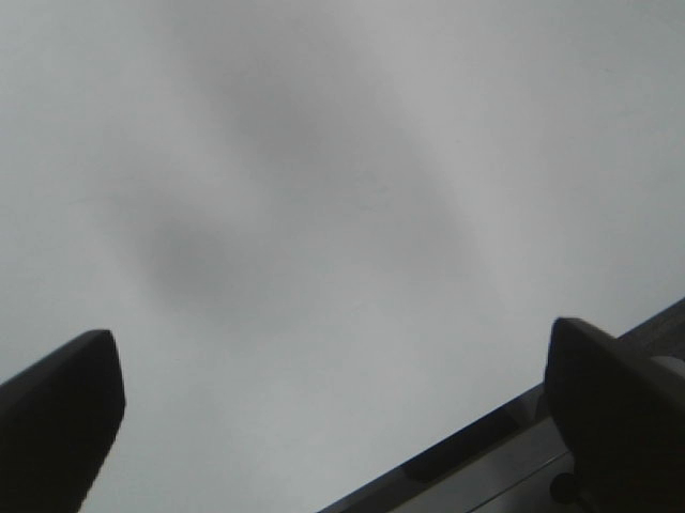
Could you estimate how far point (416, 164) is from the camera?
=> In camera coordinates, point (416, 164) has a depth of 282 millimetres.
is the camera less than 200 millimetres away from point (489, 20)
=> nope
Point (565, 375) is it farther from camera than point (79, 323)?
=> nope
